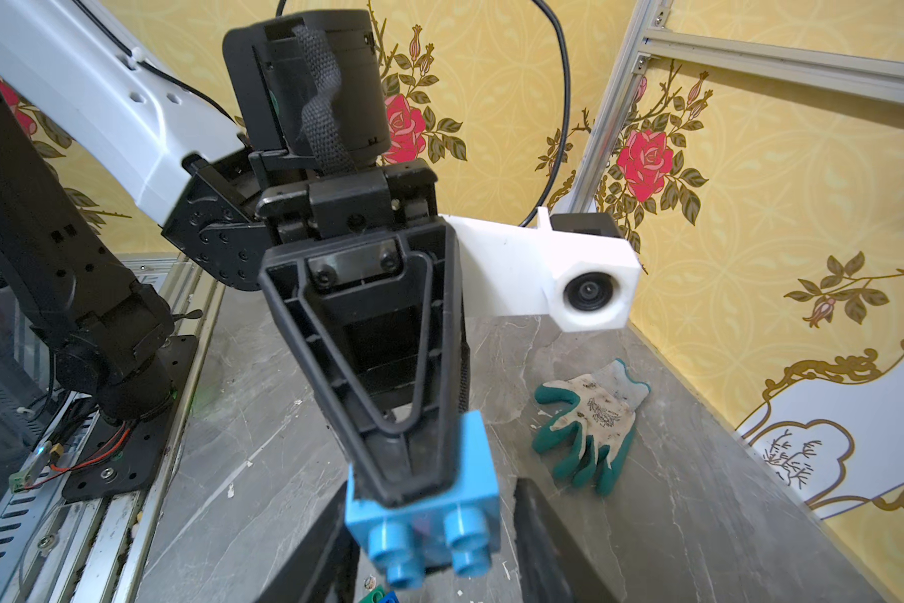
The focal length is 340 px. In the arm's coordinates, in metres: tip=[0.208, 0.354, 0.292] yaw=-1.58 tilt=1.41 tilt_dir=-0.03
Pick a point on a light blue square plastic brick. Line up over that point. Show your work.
Light blue square plastic brick: pixel (423, 530)
Spot straight below the gripper: (434, 497)
Offset right in the picture: about -0.005 m
Offset up in the picture: about -0.013 m
Picture right, in the arm's axes = (cos(yaw), sin(yaw)) = (cos(-1.58), sin(-1.58)) = (-0.009, -1.000)
Picture up, in the arm's axes = (-sin(yaw), cos(yaw)) = (1.000, -0.009)
Move = offset right * picture right + offset up * picture up = -0.005 * (-0.009, -1.000) + (-0.013) * (1.000, -0.009) = (-0.013, 0.005) m
Target = tip + move = (0.208, 0.354) + (-0.013, 0.005) = (0.195, 0.359) m
Distance to move = sqrt((-0.013)^2 + 0.005^2) = 0.014 m
Lined up to begin with (within 0.02 m)? 0.014 < 0.02, so yes
